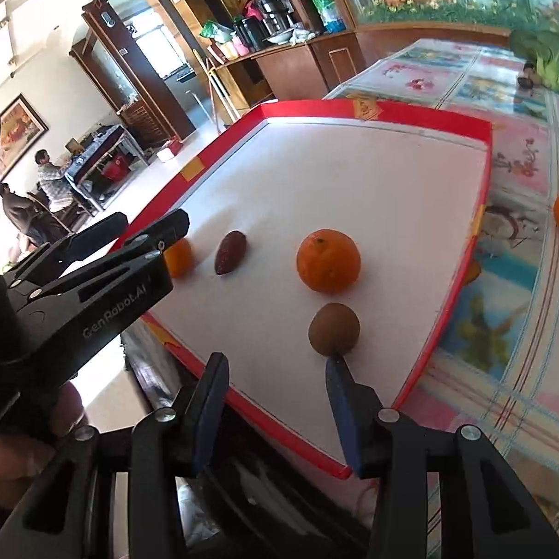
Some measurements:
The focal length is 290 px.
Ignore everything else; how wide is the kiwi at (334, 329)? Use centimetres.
I'd say 2.2 centimetres.
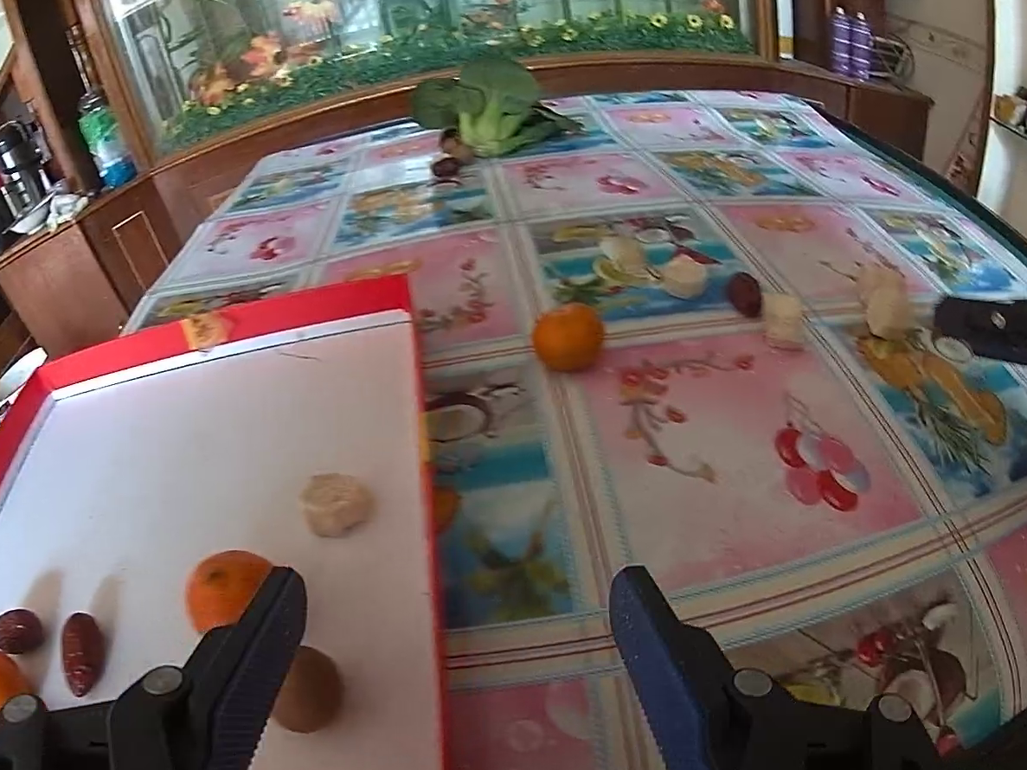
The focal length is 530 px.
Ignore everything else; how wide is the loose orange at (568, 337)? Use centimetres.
I'd say 3.1 centimetres.
